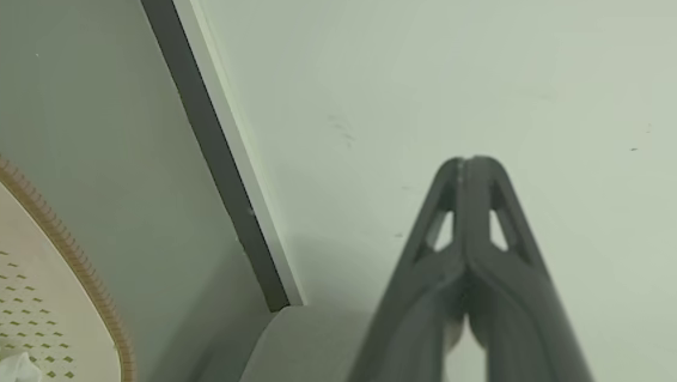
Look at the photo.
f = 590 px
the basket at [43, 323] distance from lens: 485 millimetres.
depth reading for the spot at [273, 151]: 791 millimetres.
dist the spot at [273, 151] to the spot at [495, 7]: 345 millimetres.
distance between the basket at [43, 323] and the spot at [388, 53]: 418 millimetres.
